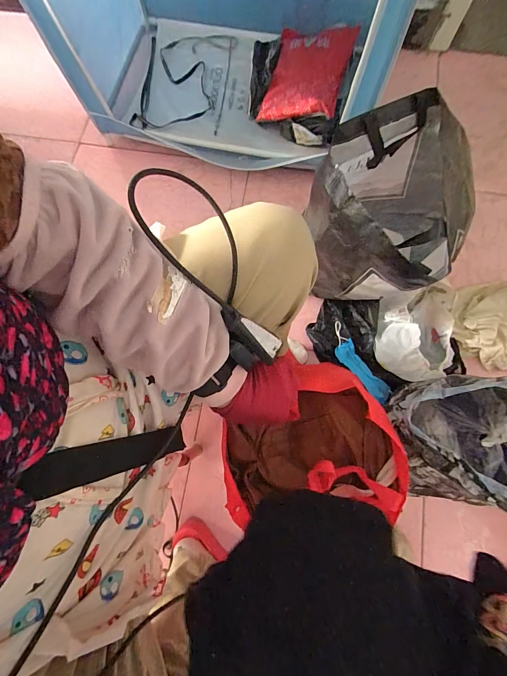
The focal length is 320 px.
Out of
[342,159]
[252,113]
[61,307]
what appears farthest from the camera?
[252,113]

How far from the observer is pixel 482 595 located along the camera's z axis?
0.819 ft

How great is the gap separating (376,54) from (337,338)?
52.5cm

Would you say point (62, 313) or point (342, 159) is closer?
point (62, 313)

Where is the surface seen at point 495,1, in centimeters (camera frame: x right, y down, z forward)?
(83.2, -115.8, 108.4)

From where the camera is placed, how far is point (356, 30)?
2.589 ft

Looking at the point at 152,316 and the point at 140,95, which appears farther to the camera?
the point at 140,95

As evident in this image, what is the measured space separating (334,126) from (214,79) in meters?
0.413

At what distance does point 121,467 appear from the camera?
293 mm

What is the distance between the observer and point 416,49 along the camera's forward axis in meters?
0.945

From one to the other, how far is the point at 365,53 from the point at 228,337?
0.599m

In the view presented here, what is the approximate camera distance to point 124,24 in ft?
2.798

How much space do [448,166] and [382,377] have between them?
41.5 centimetres

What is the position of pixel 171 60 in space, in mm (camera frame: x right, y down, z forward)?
(-242, -816, 928)

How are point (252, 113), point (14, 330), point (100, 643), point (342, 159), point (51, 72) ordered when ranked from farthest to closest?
1. point (51, 72)
2. point (252, 113)
3. point (342, 159)
4. point (100, 643)
5. point (14, 330)

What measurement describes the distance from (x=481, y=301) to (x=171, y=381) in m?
0.740

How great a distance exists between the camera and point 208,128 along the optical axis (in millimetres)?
859

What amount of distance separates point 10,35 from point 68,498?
155.6cm

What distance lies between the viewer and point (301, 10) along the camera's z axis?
95.9 cm

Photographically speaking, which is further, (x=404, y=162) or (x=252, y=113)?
(x=252, y=113)

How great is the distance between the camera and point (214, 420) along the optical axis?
72.8 centimetres

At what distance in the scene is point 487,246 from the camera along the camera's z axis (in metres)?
0.821

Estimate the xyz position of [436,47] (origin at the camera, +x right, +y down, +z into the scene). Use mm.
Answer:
(551, -877, 950)
